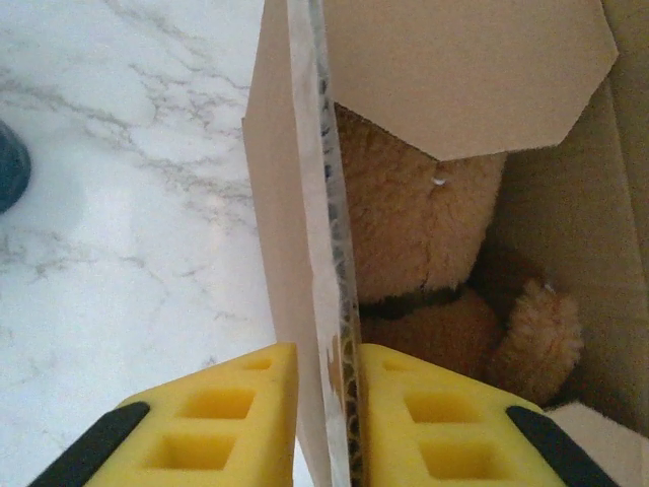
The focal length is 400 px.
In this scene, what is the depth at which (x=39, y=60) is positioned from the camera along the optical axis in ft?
1.030

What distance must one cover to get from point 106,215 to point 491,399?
0.310 metres

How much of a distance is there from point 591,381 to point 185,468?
18.3cm

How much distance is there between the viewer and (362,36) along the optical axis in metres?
0.126

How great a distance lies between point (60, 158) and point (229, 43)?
0.554 feet

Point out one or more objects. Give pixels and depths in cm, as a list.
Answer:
- brown plush toy (427, 244): 18.1 cm

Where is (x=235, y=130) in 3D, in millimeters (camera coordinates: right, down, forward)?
(-73, -93, 332)

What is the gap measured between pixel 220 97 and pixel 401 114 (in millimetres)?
250

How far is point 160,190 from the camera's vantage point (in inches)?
12.33

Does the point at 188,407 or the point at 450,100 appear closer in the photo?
the point at 188,407

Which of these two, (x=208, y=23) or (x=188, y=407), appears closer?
(x=188, y=407)

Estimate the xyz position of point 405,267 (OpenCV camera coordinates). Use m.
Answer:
(0.038, 0.012, 0.184)

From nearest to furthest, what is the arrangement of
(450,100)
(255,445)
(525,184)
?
(255,445) → (450,100) → (525,184)

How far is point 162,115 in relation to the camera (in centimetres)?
32.4

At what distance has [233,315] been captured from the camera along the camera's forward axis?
306 mm

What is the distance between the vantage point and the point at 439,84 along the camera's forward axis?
5.16 inches

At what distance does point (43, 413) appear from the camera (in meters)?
0.272

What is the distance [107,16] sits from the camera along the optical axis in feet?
1.083
